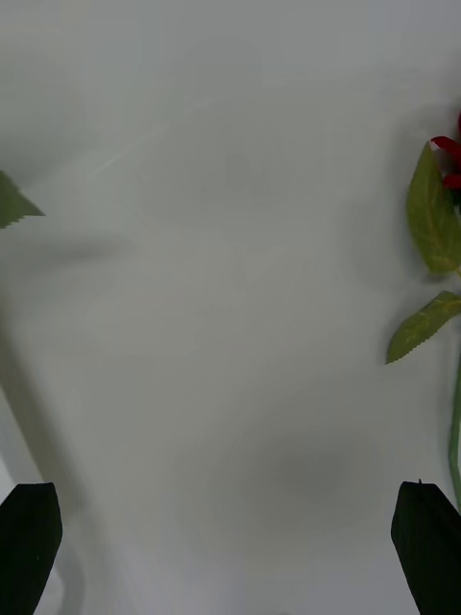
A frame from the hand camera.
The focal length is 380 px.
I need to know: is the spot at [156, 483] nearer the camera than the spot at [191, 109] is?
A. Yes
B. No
B
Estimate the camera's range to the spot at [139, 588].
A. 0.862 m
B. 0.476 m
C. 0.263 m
C
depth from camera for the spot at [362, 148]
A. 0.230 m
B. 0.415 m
A
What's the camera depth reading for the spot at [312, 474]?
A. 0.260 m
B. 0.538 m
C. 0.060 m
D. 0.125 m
A
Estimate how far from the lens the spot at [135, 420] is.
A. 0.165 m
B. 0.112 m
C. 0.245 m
C
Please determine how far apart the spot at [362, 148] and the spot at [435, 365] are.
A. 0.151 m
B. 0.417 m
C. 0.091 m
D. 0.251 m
A
